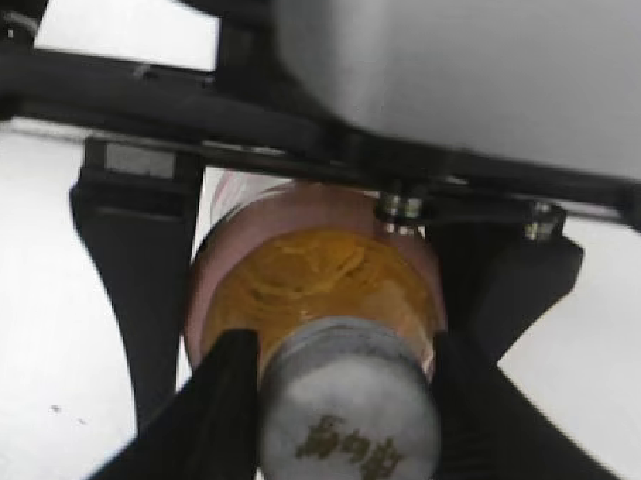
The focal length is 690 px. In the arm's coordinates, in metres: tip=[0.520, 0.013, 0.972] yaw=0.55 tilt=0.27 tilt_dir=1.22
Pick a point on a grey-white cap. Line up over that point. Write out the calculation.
Grey-white cap: at (348, 417)
Spot straight below the gripper: (349, 389)
Error right in the picture ≈ -0.005 m
Error up in the picture ≈ 0.005 m (measured parallel to the ground, though from here the point appears below the landing spot)
Picture right, in the arm's axes = (cos(yaw), sin(yaw)) = (cos(0.55), sin(0.55)) = (0.853, 0.523)
Picture up, in the arm's axes = (-sin(yaw), cos(yaw)) = (-0.523, 0.853)
Move = error right × picture right + error up × picture up = -0.005 × (0.853, 0.523) + 0.005 × (-0.523, 0.853) = (-0.007, 0.002) m
Goal = tip + move = (0.520, 0.013) + (-0.007, 0.002) = (0.513, 0.015) m
Length of the move = √((-0.007)² + 0.002²) = 0.007 m
Lined up to begin with (within 0.02 m)? 0.007 < 0.02, so yes
